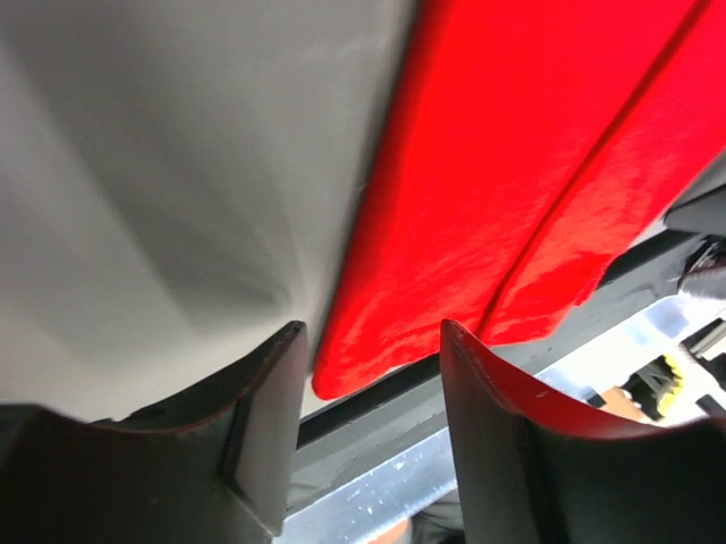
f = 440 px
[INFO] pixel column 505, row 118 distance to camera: 13 centimeters
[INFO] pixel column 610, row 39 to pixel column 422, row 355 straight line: 15 centimeters
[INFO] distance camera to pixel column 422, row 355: 22 centimeters
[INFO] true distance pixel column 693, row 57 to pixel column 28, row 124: 20 centimeters
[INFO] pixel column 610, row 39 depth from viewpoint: 13 centimeters
